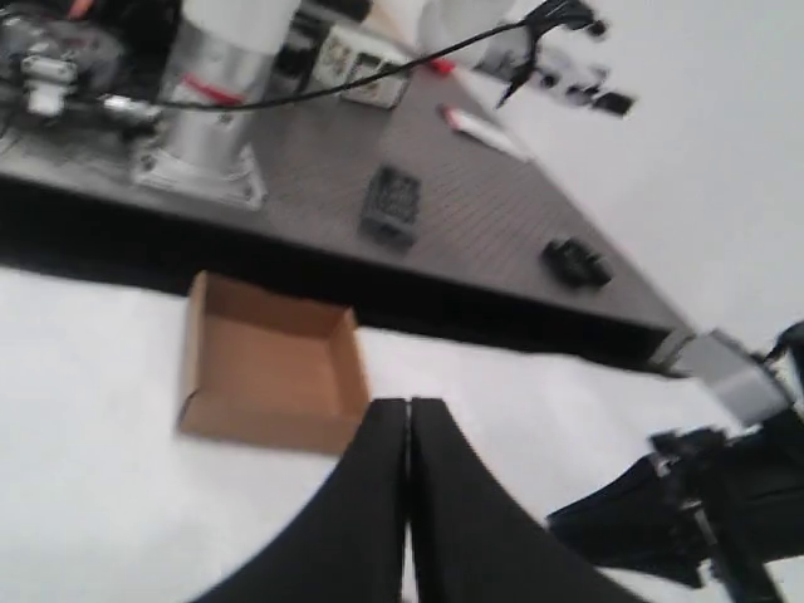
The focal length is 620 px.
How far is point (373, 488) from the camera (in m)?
0.083
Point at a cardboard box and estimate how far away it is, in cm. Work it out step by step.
Position in the image: (274, 377)
Opposite edges: (184, 351), (364, 381)
Span in pixels = sqrt((364 - 184)^2 + (381 - 351)^2) = 182 px
True span: about 15.6 cm
Depth = focal length * true span / span in pixels = 620 * 15.6 / 182 = 53.1 cm
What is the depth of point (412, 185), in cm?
89.5
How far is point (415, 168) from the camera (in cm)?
101.9
